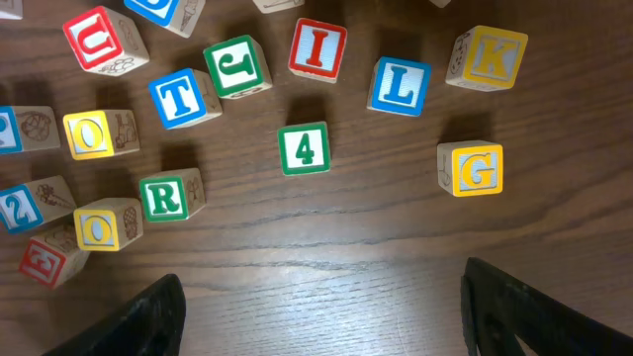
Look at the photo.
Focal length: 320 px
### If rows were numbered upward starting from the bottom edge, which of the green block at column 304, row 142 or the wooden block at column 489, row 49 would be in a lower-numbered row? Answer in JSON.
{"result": "the green block"}

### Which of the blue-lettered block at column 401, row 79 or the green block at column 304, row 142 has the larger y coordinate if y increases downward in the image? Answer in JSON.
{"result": "the green block"}

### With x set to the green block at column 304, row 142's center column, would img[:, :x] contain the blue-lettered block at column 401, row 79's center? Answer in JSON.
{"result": "no"}

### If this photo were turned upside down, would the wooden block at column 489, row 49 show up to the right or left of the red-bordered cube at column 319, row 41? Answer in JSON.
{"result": "left"}

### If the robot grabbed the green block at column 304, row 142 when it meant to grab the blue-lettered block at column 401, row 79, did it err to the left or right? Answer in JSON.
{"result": "left"}

